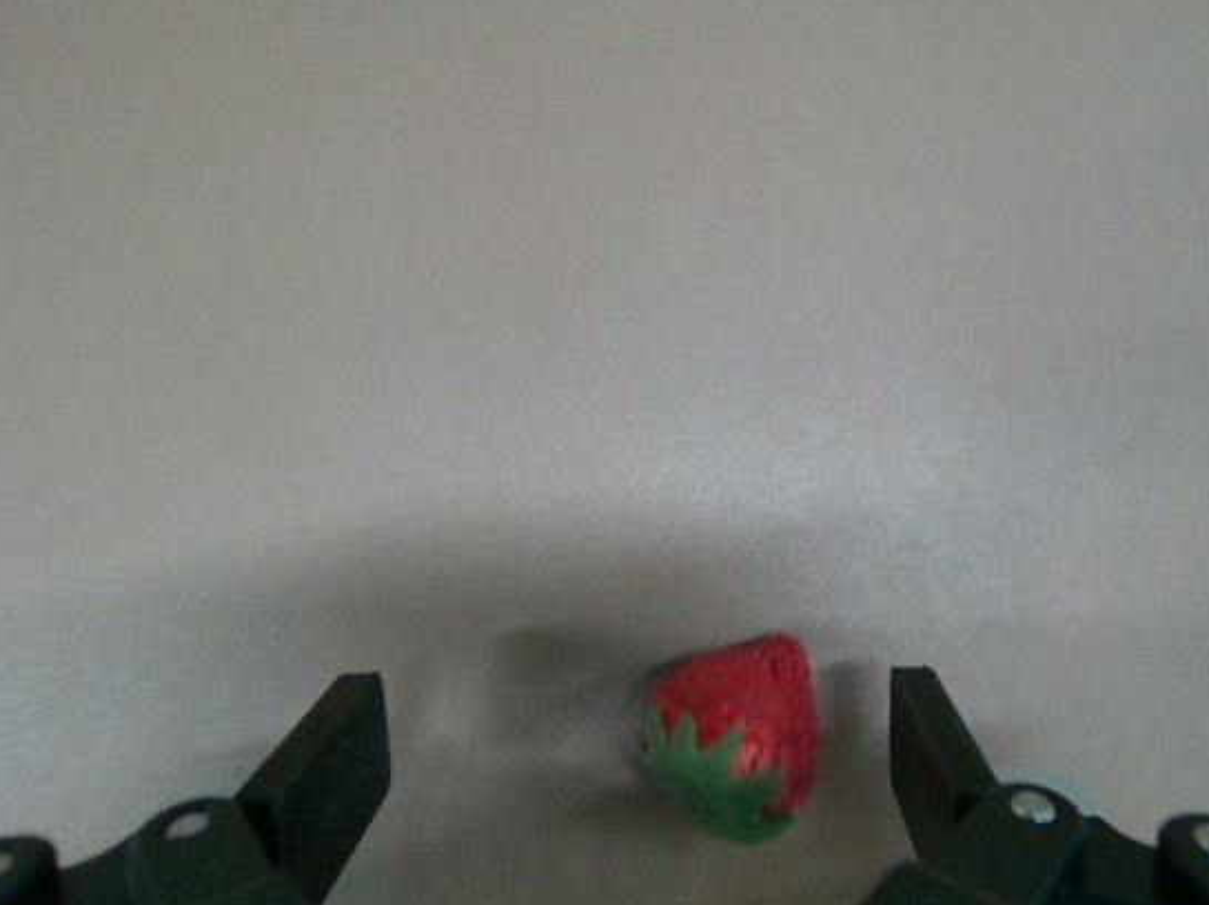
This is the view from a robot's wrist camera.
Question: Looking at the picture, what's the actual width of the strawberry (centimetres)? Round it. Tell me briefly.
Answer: 3 centimeters, roughly.

